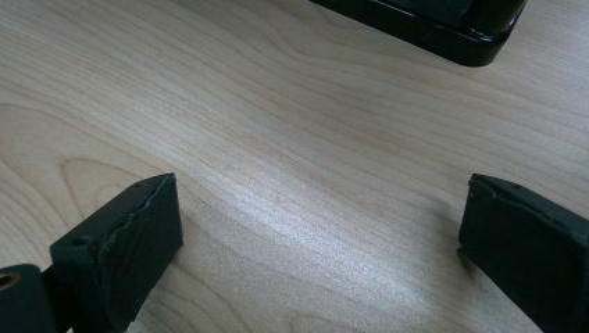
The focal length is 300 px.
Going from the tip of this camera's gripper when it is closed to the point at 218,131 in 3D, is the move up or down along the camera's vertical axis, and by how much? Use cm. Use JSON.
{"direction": "up", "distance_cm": 2.0}

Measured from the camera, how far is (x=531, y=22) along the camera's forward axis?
14.4 centimetres

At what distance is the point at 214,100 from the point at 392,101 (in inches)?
2.86

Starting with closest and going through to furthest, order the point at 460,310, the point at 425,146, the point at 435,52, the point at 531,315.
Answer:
the point at 531,315, the point at 460,310, the point at 425,146, the point at 435,52

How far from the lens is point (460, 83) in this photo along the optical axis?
127mm

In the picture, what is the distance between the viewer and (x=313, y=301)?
89mm

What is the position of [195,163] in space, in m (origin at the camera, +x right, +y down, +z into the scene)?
(-0.036, -0.001, 0.111)

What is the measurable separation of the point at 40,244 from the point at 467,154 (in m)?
0.150

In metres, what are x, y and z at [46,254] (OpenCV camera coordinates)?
(-0.079, 0.028, 0.096)

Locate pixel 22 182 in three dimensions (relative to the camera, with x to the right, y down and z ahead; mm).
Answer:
(-97, 6, 108)

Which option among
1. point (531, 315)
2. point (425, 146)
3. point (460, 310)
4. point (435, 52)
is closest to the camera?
point (531, 315)

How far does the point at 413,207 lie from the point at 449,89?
57 millimetres

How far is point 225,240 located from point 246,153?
0.033 m

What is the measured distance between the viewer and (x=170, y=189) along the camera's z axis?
0.258 feet

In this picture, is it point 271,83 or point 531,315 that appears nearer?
point 531,315

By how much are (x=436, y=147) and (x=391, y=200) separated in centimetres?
2.9

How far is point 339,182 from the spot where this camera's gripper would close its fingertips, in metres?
0.009

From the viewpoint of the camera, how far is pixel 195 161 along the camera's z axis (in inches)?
4.37

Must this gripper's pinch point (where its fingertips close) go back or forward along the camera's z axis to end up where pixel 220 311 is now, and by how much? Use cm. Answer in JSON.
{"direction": "back", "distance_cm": 2.5}

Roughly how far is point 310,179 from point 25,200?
100 millimetres

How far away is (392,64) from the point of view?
0.132 m

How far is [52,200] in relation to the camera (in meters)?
0.104

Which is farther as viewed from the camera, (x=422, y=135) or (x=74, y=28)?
(x=74, y=28)

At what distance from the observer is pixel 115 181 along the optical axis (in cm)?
10.8

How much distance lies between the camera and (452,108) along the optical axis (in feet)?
0.396

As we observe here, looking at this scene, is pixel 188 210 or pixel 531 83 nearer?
pixel 188 210

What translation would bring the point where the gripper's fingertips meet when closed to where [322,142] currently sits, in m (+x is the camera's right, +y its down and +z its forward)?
(0.002, -0.016, 0.002)
